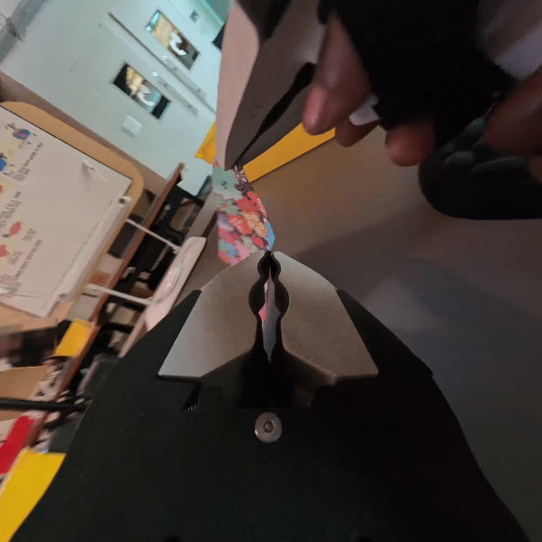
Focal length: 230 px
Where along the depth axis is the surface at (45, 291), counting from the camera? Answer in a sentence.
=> The depth of the surface at (45, 291) is 38.5 cm.
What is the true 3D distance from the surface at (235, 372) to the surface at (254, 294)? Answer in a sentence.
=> Measured point to point, the surface at (235, 372) and the surface at (254, 294) are 3.4 cm apart.
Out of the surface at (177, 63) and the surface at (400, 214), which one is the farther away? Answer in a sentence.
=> Between the surface at (400, 214) and the surface at (177, 63), the one that lies farther from the camera is the surface at (177, 63).
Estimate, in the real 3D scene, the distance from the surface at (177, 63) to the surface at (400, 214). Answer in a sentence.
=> From the surface at (177, 63) to the surface at (400, 214) it is 560.8 cm.
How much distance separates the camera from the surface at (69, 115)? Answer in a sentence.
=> The range from the camera to the surface at (69, 115) is 333.1 cm.
